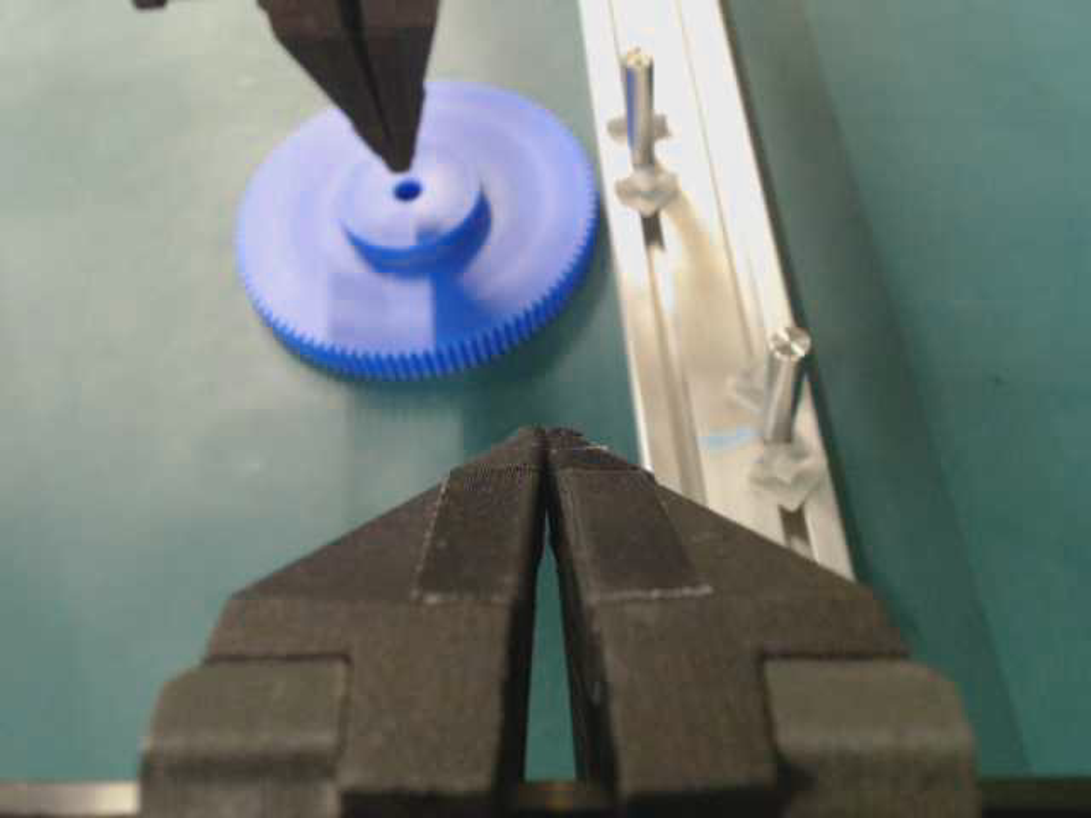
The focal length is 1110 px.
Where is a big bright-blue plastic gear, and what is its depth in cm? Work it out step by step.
Pixel: (387, 276)
Edge pixels: (242, 281), (594, 187)
Size in the image = √((594 - 242)² + (281 - 187)²) = 364 px
True size ≈ 13.2 cm
Distance = focal length × true size / size in the image = 1110 × 13.2 / 364 = 40.3 cm
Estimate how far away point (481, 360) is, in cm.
38.8
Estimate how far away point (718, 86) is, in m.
0.414
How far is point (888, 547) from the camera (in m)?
0.338
